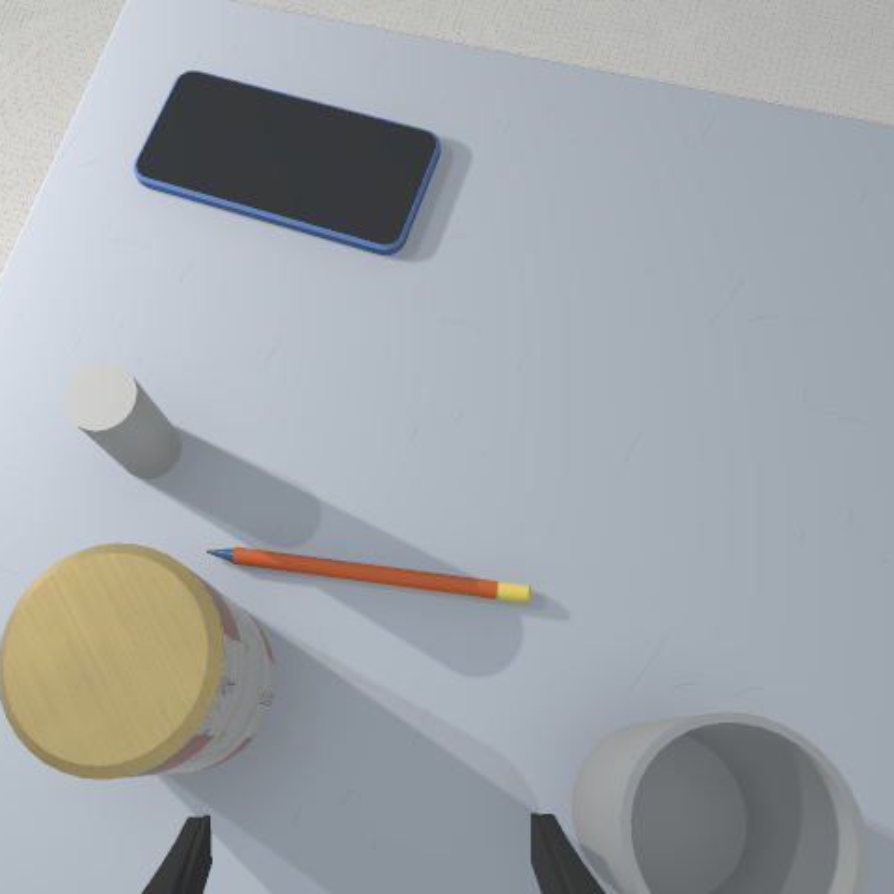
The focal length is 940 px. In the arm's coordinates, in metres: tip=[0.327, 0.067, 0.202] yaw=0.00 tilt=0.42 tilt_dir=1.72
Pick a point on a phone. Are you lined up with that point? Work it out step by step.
Phone: pixel (289, 161)
Where the gripper would land: (405, 789)
Gap right in the image: about -0.048 m
Gap up in the image: about 0.294 m
Image right, in the arm's axes = (cos(yaw), sin(yaw)) = (cos(0.00), sin(0.00)) = (1.000, 0.000)
Image up, in the arm's axes = (-sin(yaw), cos(yaw)) = (0.000, 1.000)
Move = gap right * image right + gap up * image up = -0.048 * (1.000, 0.000) + 0.294 * (0.000, 1.000) = (-0.048, 0.294) m
Goal = tip + move = (0.327, 0.067) + (-0.048, 0.294) = (0.279, 0.361) m
Distance to move = sqrt((-0.048)^2 + 0.294^2) = 0.298 m
Lined up (within 0.02 m)? 0.298 >= 0.02, so no
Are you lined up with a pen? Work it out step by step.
Pen: pixel (377, 574)
Where the gripper would land: (405, 789)
Gap right in the image: about -0.010 m
Gap up in the image: about 0.087 m
Image right, in the arm's axes = (cos(yaw), sin(yaw)) = (cos(0.00), sin(0.00)) = (1.000, 0.000)
Image up, in the arm's axes = (-sin(yaw), cos(yaw)) = (0.000, 1.000)
Move = gap right * image right + gap up * image up = -0.010 * (1.000, 0.000) + 0.087 * (0.000, 1.000) = (-0.010, 0.087) m
Goal = tip + move = (0.327, 0.067) + (-0.010, 0.087) = (0.317, 0.154) m
Distance to move = sqrt((-0.010)^2 + 0.087^2) = 0.088 m
Lined up (within 0.02 m)? 0.088 >= 0.02, so no
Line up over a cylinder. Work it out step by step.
Cylinder: pixel (121, 419)
Where the gripper would land: (405, 789)
Gap right in the image: about -0.104 m
Gap up in the image: about 0.139 m
Image right, in the arm's axes = (cos(yaw), sin(yaw)) = (cos(0.00), sin(0.00)) = (1.000, 0.000)
Image up, in the arm's axes = (-sin(yaw), cos(yaw)) = (0.000, 1.000)
Move = gap right * image right + gap up * image up = -0.104 * (1.000, 0.000) + 0.139 * (0.000, 1.000) = (-0.104, 0.139) m
Goal = tip + move = (0.327, 0.067) + (-0.104, 0.139) = (0.223, 0.206) m
Distance to move = sqrt((-0.104)^2 + 0.139^2) = 0.174 m
Lined up before moving (within 0.02 m)? 0.174 >= 0.02, so no
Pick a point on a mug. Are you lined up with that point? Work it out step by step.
Mug: pixel (717, 811)
Where the gripper would land: (405, 789)
Gap right in the image: about 0.120 m
Gap up in the image: about -0.008 m
Image right, in the arm's axes = (cos(yaw), sin(yaw)) = (cos(0.00), sin(0.00)) = (1.000, 0.000)
Image up, in the arm's axes = (-sin(yaw), cos(yaw)) = (0.000, 1.000)
Move = gap right * image right + gap up * image up = 0.120 * (1.000, 0.000) + (-0.008) * (0.000, 1.000) = (0.120, -0.008) m
Goal = tip + move = (0.327, 0.067) + (0.120, -0.008) = (0.447, 0.059) m
Distance to move = sqrt(0.120^2 + (-0.008)^2) = 0.120 m
Lined up (within 0.02 m)? 0.120 >= 0.02, so no
